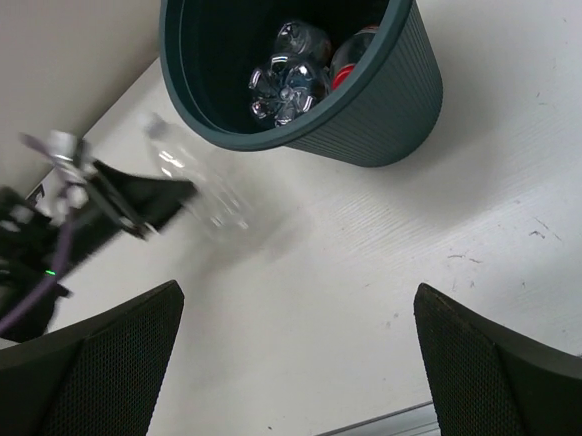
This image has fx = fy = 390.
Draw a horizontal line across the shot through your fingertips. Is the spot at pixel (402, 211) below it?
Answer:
no
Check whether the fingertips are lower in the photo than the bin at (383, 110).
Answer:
yes
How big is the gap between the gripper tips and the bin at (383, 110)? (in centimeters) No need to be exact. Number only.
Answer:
24
